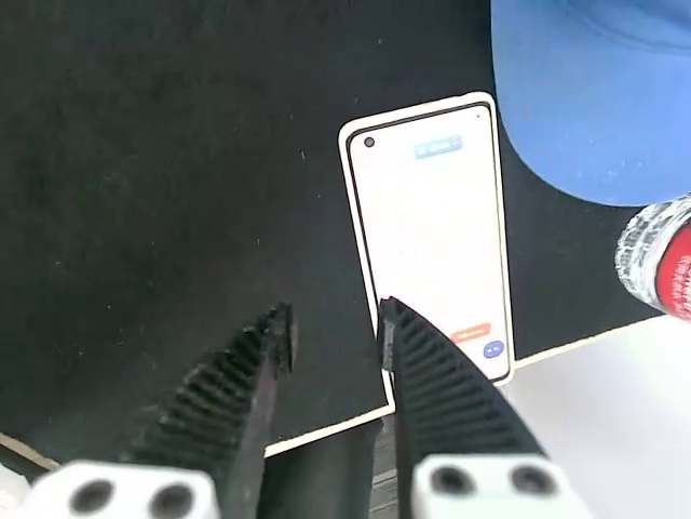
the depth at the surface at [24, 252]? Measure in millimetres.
Maybe 219 millimetres.

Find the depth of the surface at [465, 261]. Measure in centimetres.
Its depth is about 25.7 centimetres.

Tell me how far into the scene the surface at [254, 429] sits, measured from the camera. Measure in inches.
I'd estimate 3.8 inches.

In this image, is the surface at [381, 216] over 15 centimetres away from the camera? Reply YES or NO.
YES

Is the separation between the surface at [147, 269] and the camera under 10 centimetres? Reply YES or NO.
NO

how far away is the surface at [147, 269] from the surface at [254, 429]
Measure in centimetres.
15.6 centimetres

